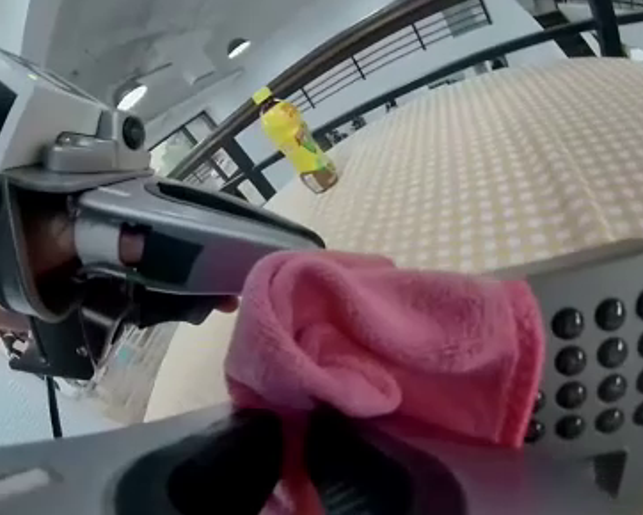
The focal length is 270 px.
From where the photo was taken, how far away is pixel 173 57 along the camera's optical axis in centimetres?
370.8

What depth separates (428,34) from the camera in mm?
5297

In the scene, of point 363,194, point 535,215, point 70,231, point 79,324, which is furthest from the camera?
point 363,194

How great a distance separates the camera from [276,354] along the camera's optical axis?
0.283 ft

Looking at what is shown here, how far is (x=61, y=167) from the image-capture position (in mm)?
78

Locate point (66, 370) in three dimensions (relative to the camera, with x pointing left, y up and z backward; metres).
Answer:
(0.149, -0.067, -0.112)

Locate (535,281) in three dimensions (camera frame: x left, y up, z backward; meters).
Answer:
(-0.158, -0.017, -0.171)

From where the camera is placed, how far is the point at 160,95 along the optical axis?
13.252ft

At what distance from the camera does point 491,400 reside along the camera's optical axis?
3.17 inches

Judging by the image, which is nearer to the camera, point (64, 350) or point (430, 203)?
point (64, 350)

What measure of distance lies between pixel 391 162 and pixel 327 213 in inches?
5.72

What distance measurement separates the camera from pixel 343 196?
18.87 inches

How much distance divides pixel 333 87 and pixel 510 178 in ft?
26.09

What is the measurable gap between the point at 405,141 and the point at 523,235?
34.4 cm

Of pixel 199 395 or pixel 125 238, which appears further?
pixel 199 395

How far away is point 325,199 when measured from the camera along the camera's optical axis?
0.52m

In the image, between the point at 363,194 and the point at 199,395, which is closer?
the point at 199,395

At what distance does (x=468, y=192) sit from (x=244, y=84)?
25.593 feet

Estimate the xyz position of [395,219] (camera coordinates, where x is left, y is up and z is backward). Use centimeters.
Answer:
(-9.4, 4.9, -33.6)

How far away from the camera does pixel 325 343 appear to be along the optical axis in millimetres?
92

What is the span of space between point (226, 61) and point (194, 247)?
730.6 cm

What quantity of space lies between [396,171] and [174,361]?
53.4cm

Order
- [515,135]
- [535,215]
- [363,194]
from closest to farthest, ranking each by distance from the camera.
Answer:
[535,215]
[515,135]
[363,194]
